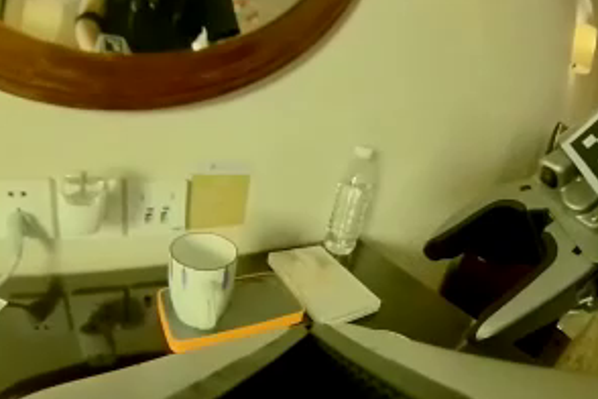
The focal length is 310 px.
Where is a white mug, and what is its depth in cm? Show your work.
Location: (204, 259)
Opposite edges: (170, 277), (233, 284)
Size in the image = √((233 - 170)² + (284 - 277)²) = 63 px
Physical size ≈ 6.8 cm
Depth = focal length × physical size / size in the image = 310 × 6.8 / 63 = 33.5 cm
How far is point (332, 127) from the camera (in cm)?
58.4
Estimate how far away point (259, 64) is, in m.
0.433
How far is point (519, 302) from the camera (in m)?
0.163
